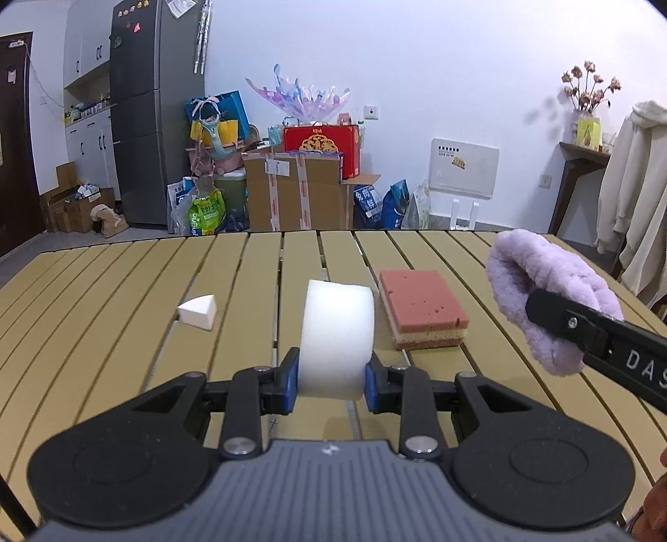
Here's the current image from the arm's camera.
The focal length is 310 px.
Give me the direct distance from the white foam roll at [338, 342] to the slatted table at [125, 284]. Use a full sentence. Going straight from the white foam roll at [338, 342] to the slatted table at [125, 284] covers 0.40 metres.
Which one is more distant from the lens: the white foam roll at [338, 342] or the slatted table at [125, 284]? Use a full sentence. Looking at the white foam roll at [338, 342] and the slatted table at [125, 284], the one further back is the slatted table.
In this picture, how far from the camera is pixel [502, 126]? Tell me briefly. The camera is separated from pixel [502, 126] by 1.56 metres.
Tell me how far into the scene pixel [578, 134] sits, measured from the camera. Use a full sentence. From the viewpoint of this photo, pixel [578, 134] is 1.25 metres away.
Is pixel [555, 195] nearer to the point the photo was taken from than pixel [325, 378]? No
Report the depth difference of pixel [317, 38] with respect to pixel [586, 286]. Use a full sentence. Subtracting the depth of pixel [586, 286] from that of pixel [317, 38] gives 1.45 metres.
